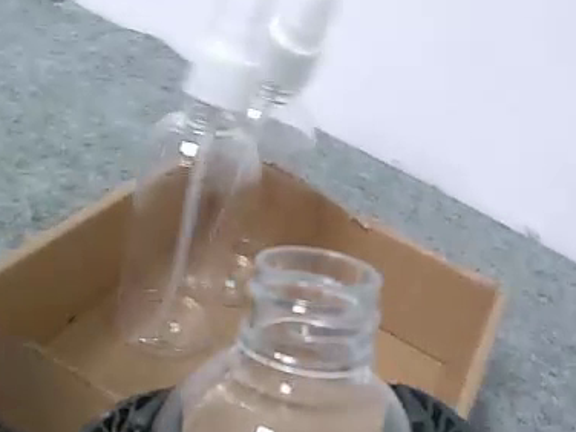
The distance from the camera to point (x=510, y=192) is 413 millimeters.
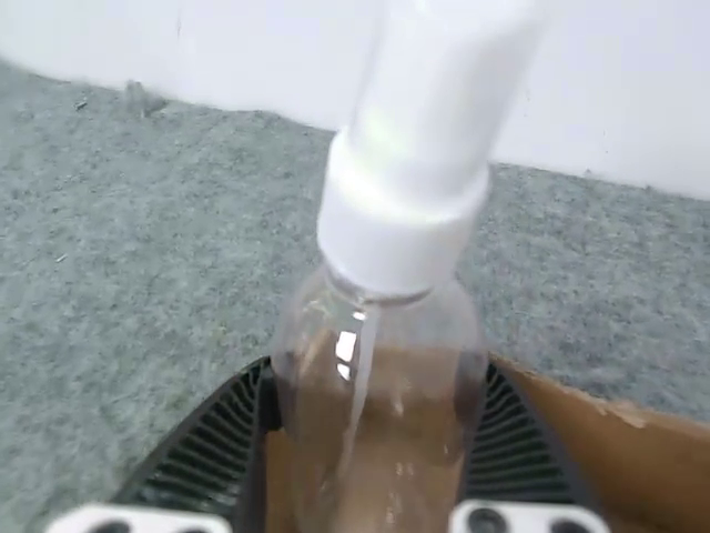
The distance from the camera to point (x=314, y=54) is 287 millimeters.
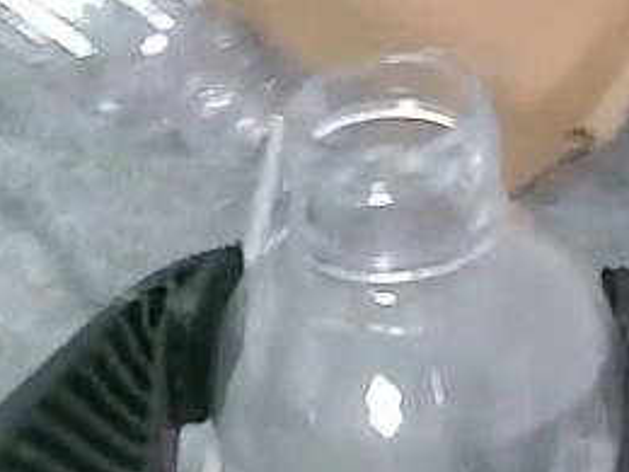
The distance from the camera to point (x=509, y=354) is 112 millimeters.
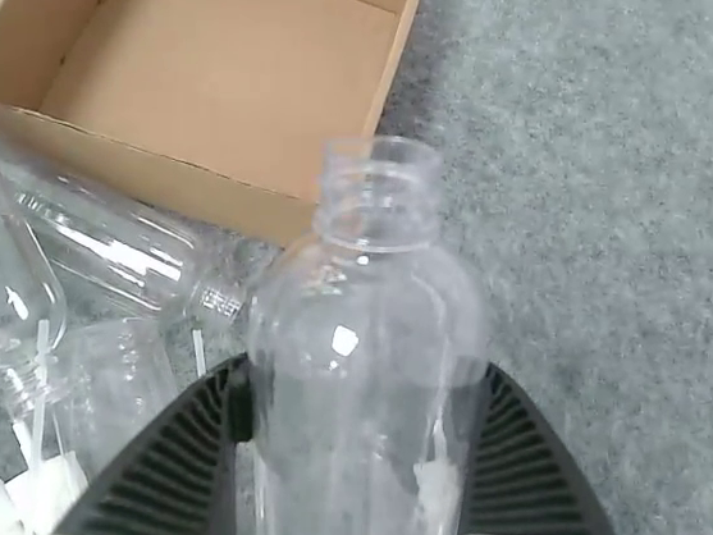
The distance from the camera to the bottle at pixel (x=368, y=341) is 111 millimeters.
